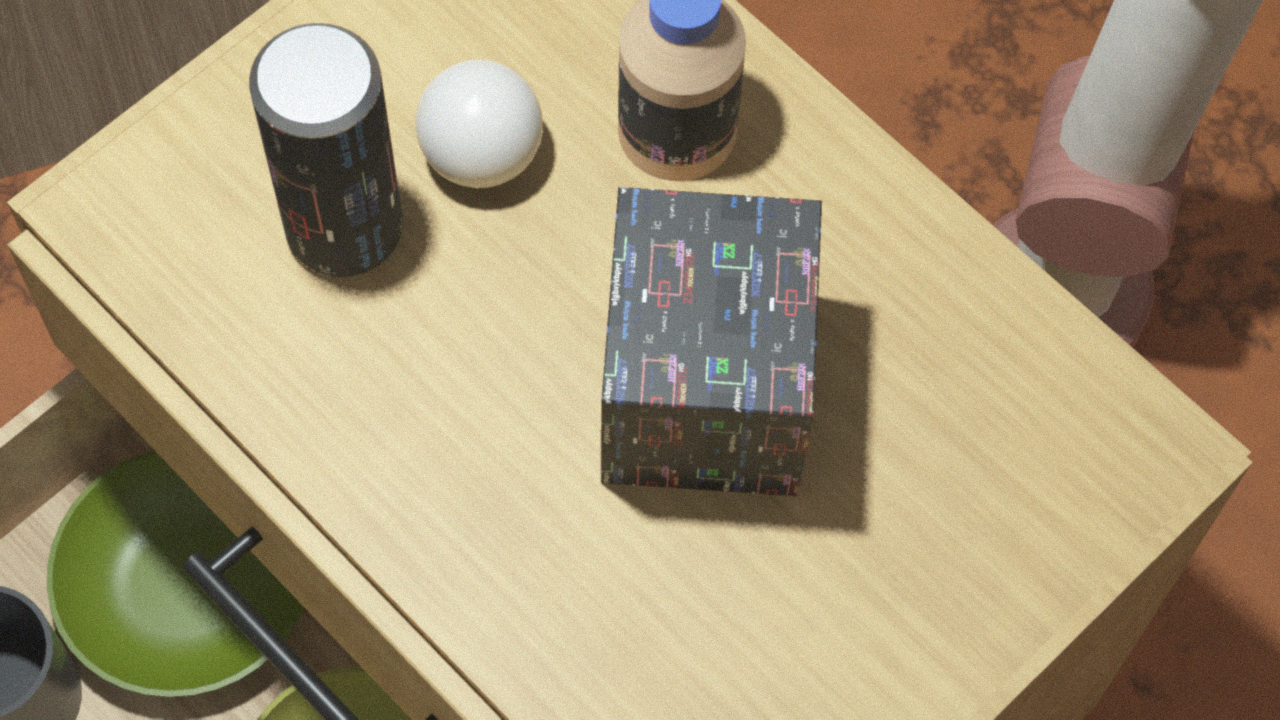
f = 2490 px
As seen in the photo, which lies farther from the camera: the spot at pixel (75, 364) or the spot at pixel (978, 75)?
(A) the spot at pixel (75, 364)
(B) the spot at pixel (978, 75)
B
What's the camera depth reading for the bowl at (146, 589)?
(A) 5.99 m
(B) 0.60 m
(C) 1.29 m
(D) 2.78 m
C
Estimate depth: the can at (328, 147).
(A) 1.00 m
(B) 0.61 m
A
Camera-to-ball at (479, 123) range?
(A) 2.08 m
(B) 0.56 m
(C) 1.08 m
C
